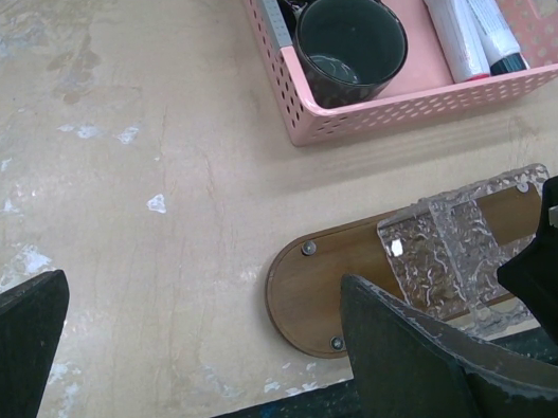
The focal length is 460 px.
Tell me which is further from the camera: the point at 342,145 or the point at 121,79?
the point at 342,145

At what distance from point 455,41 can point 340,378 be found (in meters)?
0.343

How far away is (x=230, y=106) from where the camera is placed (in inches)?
16.89

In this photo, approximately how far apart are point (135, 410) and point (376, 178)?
29.3 centimetres

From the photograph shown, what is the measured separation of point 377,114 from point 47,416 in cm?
35.8

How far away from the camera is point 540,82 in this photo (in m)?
0.461

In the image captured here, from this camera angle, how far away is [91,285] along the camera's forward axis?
1.173 feet

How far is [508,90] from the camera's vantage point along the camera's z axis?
454mm

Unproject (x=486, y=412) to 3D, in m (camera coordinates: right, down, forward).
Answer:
(0.030, 0.029, 0.069)

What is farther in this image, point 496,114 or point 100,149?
point 496,114

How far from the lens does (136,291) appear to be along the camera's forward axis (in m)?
0.365

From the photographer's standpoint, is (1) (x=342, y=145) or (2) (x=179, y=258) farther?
(1) (x=342, y=145)

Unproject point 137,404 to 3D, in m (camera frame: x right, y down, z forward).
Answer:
(-0.111, 0.152, 0.344)

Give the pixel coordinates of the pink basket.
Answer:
(427, 109)

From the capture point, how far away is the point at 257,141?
1.399 ft

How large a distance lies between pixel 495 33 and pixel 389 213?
223mm

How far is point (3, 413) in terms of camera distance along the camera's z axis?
0.323 ft

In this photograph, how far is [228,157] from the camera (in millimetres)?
415
